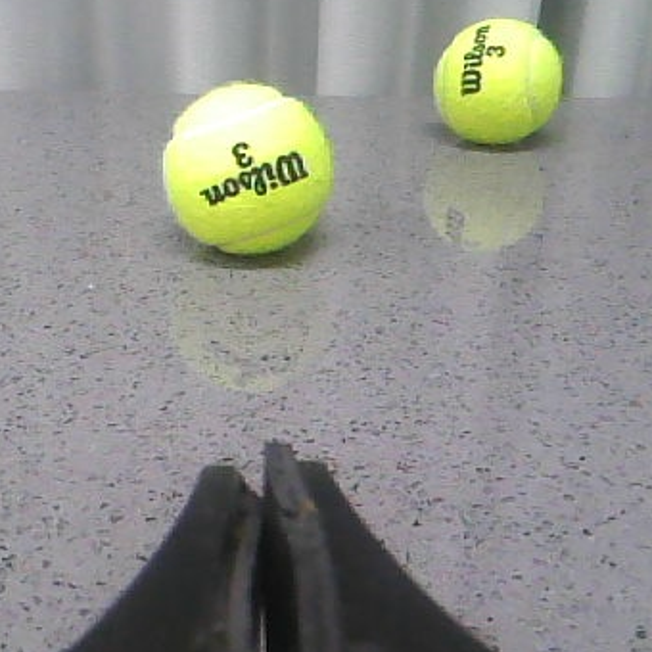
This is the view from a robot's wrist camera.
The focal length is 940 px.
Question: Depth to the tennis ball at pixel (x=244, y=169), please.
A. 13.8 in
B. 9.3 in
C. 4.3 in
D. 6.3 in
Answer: A.

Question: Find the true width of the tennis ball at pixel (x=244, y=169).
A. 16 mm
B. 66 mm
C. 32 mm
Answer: B.

